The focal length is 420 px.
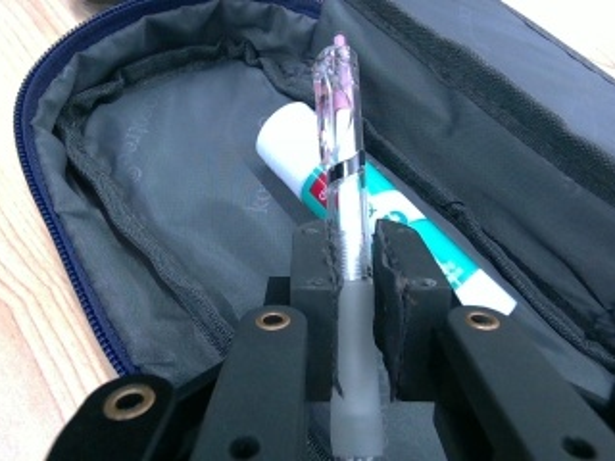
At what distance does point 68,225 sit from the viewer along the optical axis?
11.5cm

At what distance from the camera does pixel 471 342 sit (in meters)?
0.063

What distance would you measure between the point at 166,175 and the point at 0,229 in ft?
0.214

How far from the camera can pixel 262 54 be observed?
0.179m

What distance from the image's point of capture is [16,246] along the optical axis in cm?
15.1

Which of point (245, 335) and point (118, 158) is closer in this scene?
point (245, 335)

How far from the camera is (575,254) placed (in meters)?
0.126

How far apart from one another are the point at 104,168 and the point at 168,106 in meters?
0.035

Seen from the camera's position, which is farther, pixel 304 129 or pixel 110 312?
pixel 304 129

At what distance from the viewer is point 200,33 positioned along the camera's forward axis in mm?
166

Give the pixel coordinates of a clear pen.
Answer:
(341, 135)

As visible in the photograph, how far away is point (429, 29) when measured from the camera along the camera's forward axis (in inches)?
5.29

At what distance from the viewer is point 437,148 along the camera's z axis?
0.149 m

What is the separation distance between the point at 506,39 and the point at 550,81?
0.030m

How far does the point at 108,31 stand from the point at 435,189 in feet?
0.411

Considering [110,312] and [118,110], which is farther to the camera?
[118,110]

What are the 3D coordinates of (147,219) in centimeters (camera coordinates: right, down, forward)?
(-5.2, -0.3, 13.7)

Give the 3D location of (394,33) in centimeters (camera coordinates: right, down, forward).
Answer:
(3.1, -6.9, 14.5)
